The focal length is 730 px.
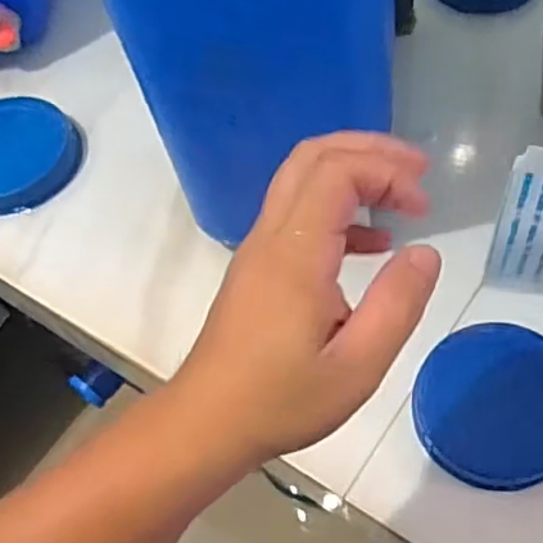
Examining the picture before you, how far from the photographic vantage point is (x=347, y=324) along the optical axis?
0.287 meters

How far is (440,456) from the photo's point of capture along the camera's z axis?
50.3 centimetres

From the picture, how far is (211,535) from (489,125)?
126.8cm

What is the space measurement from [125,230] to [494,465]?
378 millimetres

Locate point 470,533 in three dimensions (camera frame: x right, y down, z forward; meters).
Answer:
(0.137, 0.182, 0.485)

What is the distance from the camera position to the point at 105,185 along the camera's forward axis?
0.694 meters

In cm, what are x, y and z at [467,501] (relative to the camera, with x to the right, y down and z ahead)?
(13.8, 16.2, 49.4)

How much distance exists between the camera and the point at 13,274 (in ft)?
2.189

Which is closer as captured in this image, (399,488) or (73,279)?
(399,488)

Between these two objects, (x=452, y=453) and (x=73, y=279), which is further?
(x=73, y=279)

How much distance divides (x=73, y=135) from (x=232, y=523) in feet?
3.878

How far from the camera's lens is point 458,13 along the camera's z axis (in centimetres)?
74.0

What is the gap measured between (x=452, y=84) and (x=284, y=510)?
47.15 inches

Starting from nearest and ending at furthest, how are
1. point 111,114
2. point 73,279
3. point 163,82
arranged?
point 163,82, point 73,279, point 111,114

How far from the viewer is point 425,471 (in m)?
0.508

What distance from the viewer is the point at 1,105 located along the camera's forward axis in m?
0.725

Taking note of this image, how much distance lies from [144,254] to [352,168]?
408 mm

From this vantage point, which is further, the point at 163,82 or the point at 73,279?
the point at 73,279

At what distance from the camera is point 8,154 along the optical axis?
70.1cm

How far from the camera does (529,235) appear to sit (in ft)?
0.999

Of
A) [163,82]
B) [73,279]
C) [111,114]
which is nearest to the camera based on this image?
[163,82]

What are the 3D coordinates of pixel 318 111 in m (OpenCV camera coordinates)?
(0.031, -0.102, 0.468)

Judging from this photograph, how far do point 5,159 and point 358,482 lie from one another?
43.3 centimetres
